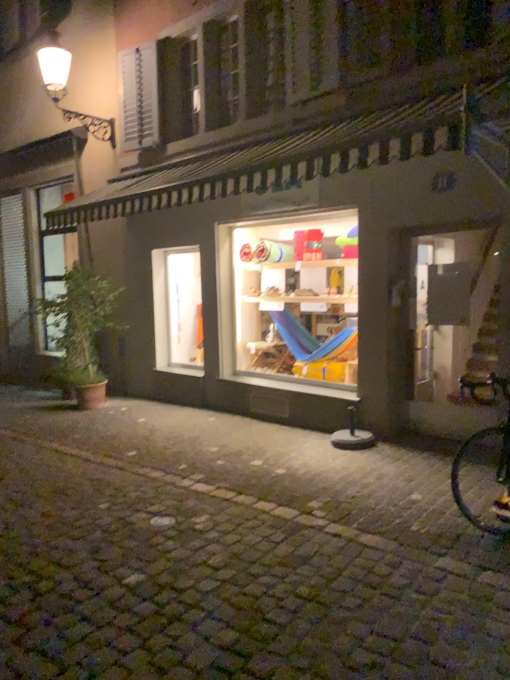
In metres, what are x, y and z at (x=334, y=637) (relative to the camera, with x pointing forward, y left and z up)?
(2.63, -0.38, -1.42)

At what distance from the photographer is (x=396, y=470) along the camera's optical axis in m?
4.77

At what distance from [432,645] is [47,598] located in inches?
77.6

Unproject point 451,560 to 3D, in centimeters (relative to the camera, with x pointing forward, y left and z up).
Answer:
(332, -116, -134)

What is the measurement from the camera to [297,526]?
3.85 metres

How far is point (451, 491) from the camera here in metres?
3.62

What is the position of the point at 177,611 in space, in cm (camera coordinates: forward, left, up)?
(288, 39, -142)

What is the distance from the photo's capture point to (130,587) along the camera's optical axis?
312 cm

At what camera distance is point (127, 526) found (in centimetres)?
394

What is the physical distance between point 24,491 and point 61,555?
1.30 meters

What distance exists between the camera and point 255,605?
2.91 m

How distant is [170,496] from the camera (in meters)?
4.48

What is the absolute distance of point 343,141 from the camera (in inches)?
177

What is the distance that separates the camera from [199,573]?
10.7ft
